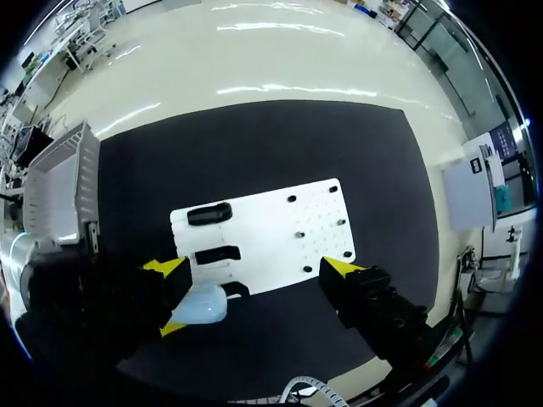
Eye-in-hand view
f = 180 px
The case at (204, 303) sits 0.10 metres from the camera.
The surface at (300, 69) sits 0.36 metres from the camera.
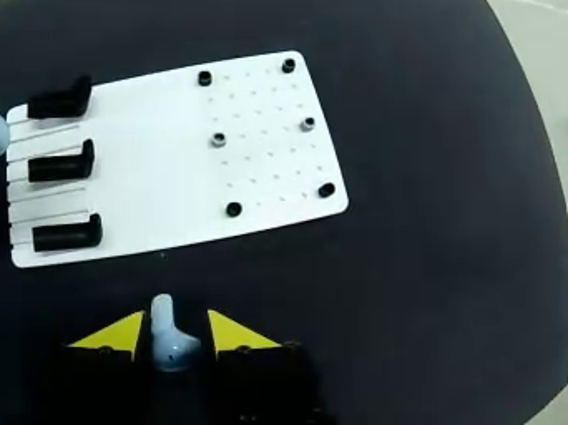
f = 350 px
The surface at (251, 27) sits 0.32 metres from the camera.
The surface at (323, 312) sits 0.29 metres from the camera.
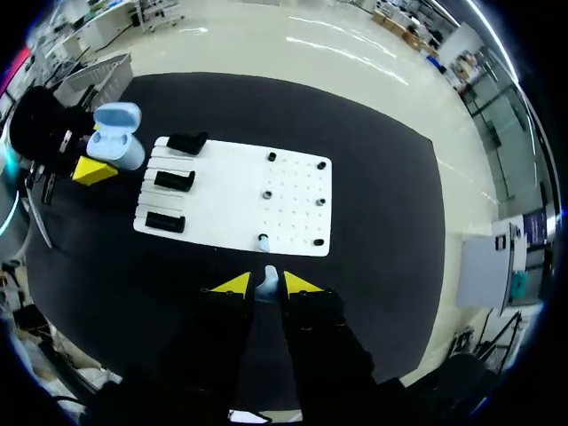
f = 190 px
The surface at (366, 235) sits 0.28 metres from the camera.
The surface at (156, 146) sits 0.25 metres from the camera.
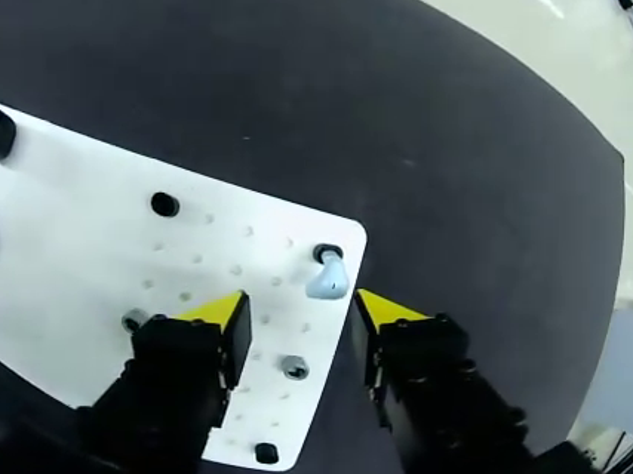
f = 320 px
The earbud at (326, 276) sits 0.13 metres from the camera.
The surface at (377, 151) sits 0.17 metres from the camera.
